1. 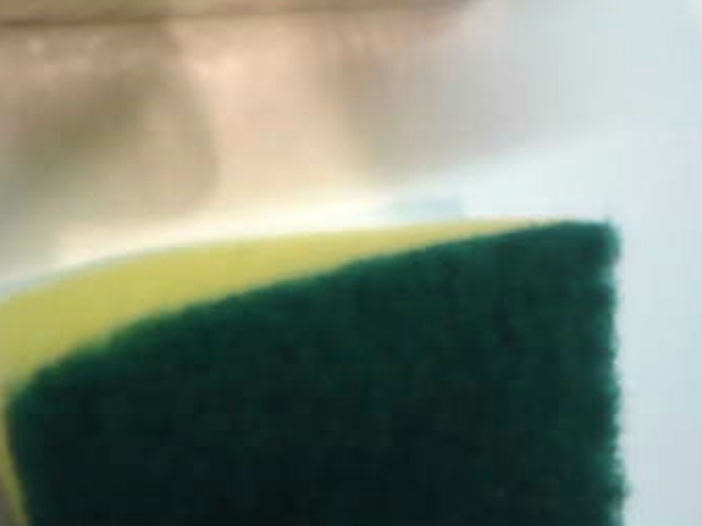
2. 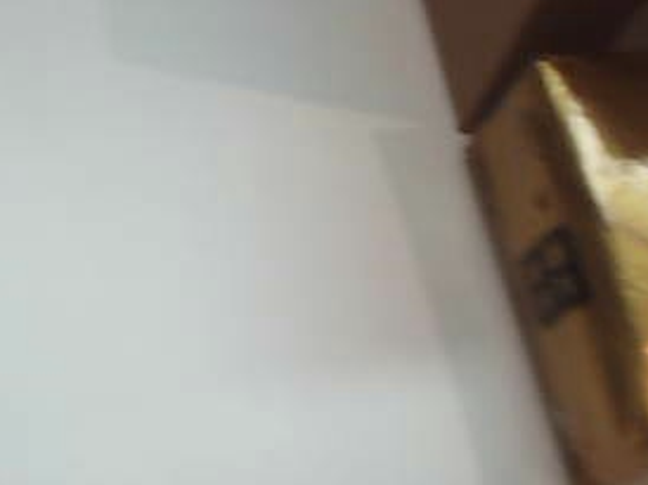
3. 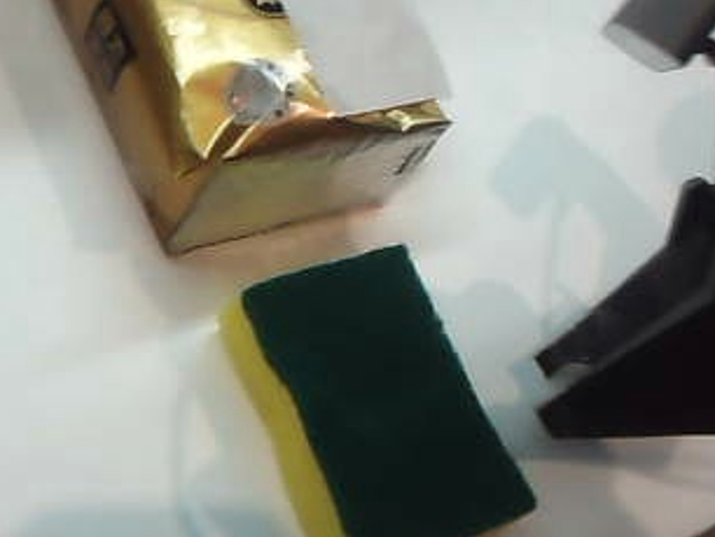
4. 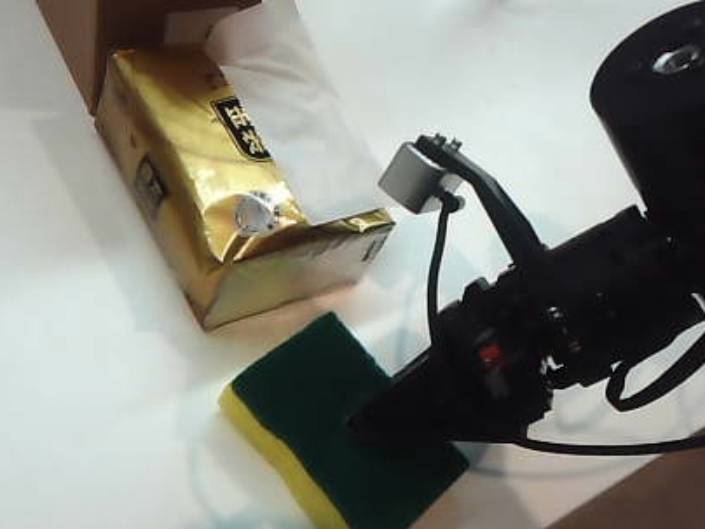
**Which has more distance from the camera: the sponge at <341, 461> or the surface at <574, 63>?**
The surface at <574, 63>.

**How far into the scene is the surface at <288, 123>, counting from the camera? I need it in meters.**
0.407 m.

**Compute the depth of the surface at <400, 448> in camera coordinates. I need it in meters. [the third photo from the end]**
0.335 m.

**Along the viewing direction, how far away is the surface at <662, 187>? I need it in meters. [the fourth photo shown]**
0.274 m.

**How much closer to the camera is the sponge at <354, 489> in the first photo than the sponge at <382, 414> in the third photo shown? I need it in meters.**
0.255 m.

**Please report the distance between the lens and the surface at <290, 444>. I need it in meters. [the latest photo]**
0.346 m.

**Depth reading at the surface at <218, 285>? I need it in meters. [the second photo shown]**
0.347 m.

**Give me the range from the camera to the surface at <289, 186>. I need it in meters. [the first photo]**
0.118 m.

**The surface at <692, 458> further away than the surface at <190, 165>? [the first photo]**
Yes.

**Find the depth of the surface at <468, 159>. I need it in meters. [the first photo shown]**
0.141 m.

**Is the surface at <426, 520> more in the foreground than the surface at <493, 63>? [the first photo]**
Yes.

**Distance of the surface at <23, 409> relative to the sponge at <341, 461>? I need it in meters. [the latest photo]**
0.141 m.

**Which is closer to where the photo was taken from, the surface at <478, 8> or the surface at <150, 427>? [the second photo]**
The surface at <150, 427>.

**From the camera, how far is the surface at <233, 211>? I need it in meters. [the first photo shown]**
0.112 m.

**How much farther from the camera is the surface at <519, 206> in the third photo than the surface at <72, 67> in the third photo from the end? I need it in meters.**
0.076 m.

